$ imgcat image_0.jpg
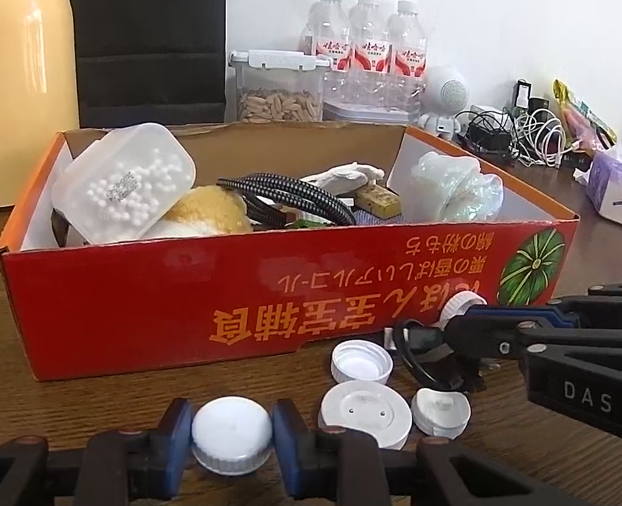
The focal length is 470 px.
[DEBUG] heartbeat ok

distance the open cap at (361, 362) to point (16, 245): 17cm.
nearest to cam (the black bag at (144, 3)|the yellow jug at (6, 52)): The yellow jug.
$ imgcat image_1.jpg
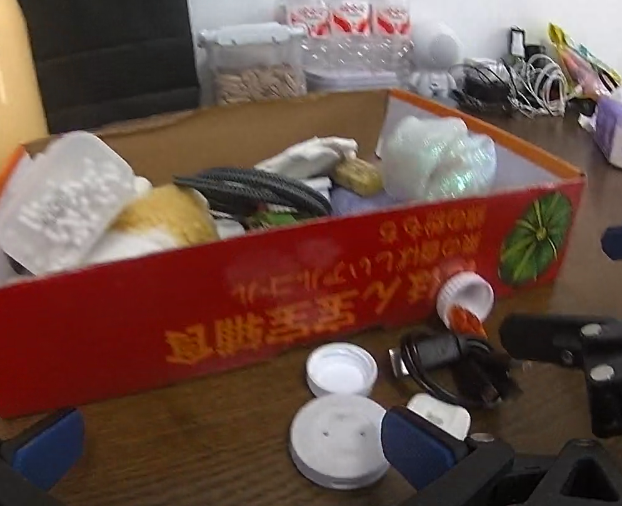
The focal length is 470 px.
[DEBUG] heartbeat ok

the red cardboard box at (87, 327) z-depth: 16cm.
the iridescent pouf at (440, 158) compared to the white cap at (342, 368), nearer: The white cap.
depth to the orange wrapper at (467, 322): 22cm.
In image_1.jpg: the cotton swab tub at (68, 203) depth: 18cm.
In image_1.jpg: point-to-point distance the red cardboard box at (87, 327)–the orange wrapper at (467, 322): 17cm.
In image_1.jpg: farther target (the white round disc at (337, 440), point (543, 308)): Point (543, 308).
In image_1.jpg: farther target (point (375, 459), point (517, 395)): Point (517, 395).
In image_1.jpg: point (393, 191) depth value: 26cm.
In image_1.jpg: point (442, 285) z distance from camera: 22cm.
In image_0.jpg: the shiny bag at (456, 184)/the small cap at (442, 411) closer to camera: The small cap.
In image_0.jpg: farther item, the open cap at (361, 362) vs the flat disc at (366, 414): The open cap.
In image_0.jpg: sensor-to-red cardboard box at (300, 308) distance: 22cm.
